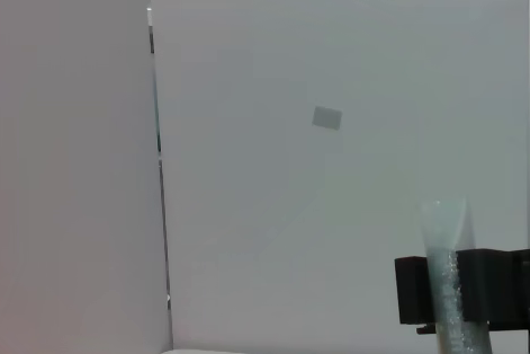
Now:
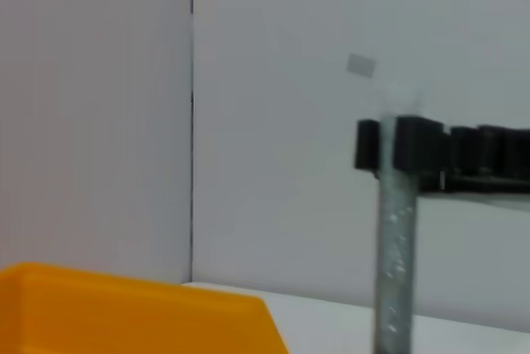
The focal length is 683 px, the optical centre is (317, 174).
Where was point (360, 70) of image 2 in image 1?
[326, 123]
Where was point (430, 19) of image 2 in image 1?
[390, 70]
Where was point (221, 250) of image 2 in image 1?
[200, 314]
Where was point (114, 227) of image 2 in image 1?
[87, 304]
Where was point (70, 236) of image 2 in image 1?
[41, 321]
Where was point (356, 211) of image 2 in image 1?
[333, 264]
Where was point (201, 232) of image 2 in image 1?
[179, 297]
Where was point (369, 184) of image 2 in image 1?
[344, 236]
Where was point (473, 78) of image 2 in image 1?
[437, 125]
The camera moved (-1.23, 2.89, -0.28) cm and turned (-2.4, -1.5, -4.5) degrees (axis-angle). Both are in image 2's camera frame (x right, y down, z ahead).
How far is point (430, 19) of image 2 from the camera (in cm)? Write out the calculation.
Same point in image 1: (390, 70)
Lens distortion: small
Without the rotation = (390, 70) rotated by (2.4, 1.5, 4.5) degrees = (418, 47)
Shift in y = 47 - 19 = 28 px
Pixels from centre = 47 - 174 = -127 px
Depth = (focal length * move down - pixels from centre * move ahead) / shift = (683 * 2.89 - (-127) * (-0.28)) / 28 = (1973.87 - 35.56) / 28 = 1938.31 / 28 = 69.2 cm
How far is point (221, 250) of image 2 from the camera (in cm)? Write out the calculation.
Same point in image 1: (200, 314)
Lens distortion: small
Without the rotation = (200, 314) rotated by (2.4, 1.5, 4.5) degrees = (210, 275)
Shift in y = 275 - 250 = 25 px
Pixels from centre = 275 - 174 = 101 px
Depth = (focal length * move down - pixels from centre * move ahead) / shift = (683 * 2.89 - 101 * (-0.28)) / 25 = (1973.87 - (-28.28)) / 25 = 2002.15 / 25 = 80.1 cm
